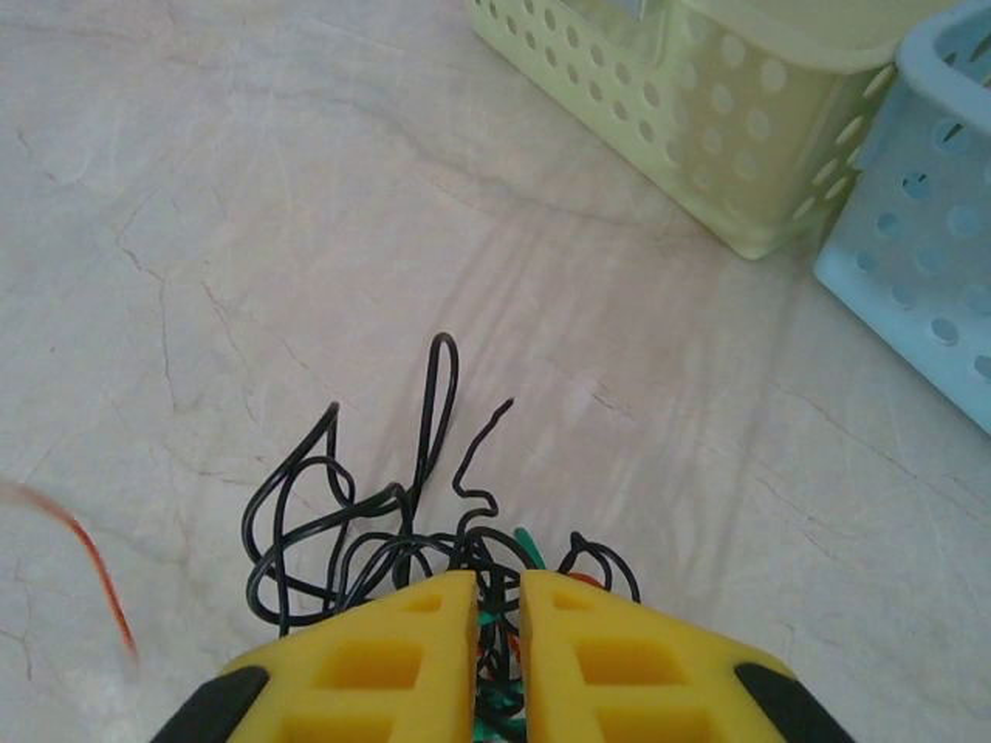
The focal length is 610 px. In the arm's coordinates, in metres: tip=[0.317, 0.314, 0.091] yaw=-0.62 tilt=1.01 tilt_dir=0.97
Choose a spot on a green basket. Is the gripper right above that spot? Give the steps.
Green basket: at (697, 109)
Where the gripper would land: (510, 663)
Gap right in the image ≈ 0.065 m
Gap up in the image ≈ 0.151 m
Image right, in the arm's axes = (cos(yaw), sin(yaw)) = (cos(-0.62), sin(-0.62)) = (0.814, -0.581)
Image up, in the arm's axes = (-sin(yaw), cos(yaw)) = (0.581, 0.814)
Move = gap right * image right + gap up * image up = 0.065 * (0.814, -0.581) + 0.151 * (0.581, 0.814) = (0.141, 0.085) m
New position = tip + move = (0.317, 0.314) + (0.141, 0.085) = (0.458, 0.399) m
Length of the move = sqrt(0.141^2 + 0.085^2) = 0.165 m
Lined up (within 0.02 m)? 0.165 >= 0.02, so no
